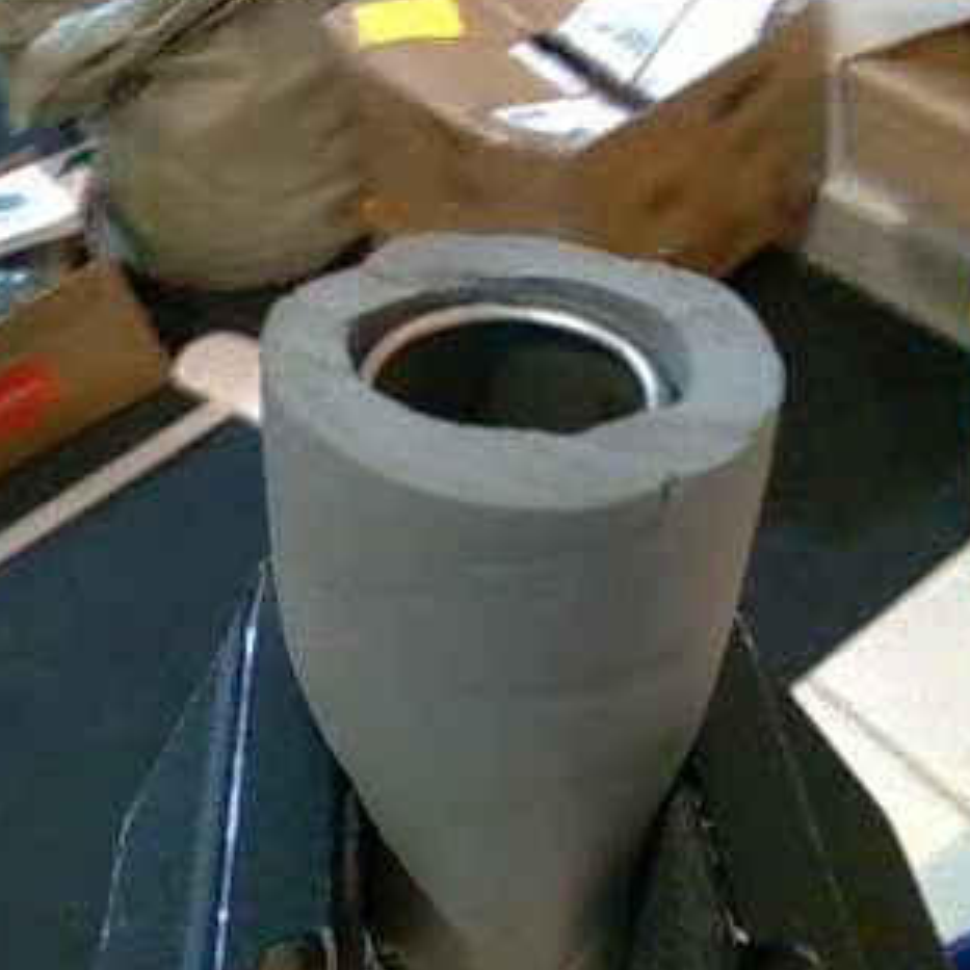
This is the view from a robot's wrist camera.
### how wide the grey foam grip at (506, 597) is?
~2.4 cm

### I'm curious how long the grey foam grip at (506, 597) is.
~4.8 cm

